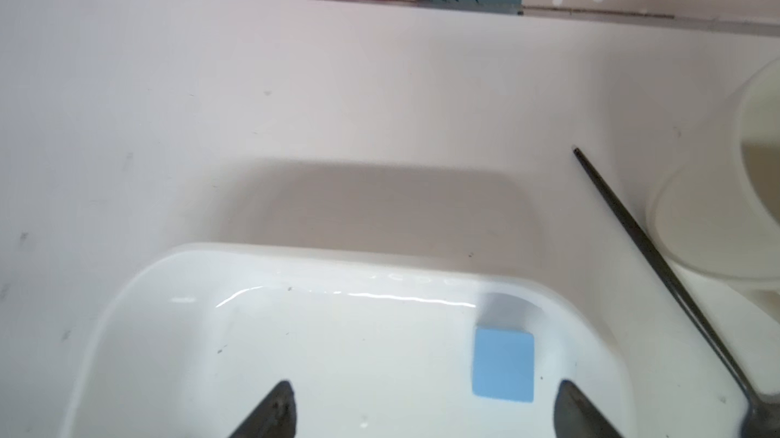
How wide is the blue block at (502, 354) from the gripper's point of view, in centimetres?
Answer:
I'd say 3.0 centimetres.
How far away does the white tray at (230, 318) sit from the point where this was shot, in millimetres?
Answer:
232 millimetres or so.
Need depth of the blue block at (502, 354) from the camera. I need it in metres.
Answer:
Depth: 0.183 metres.
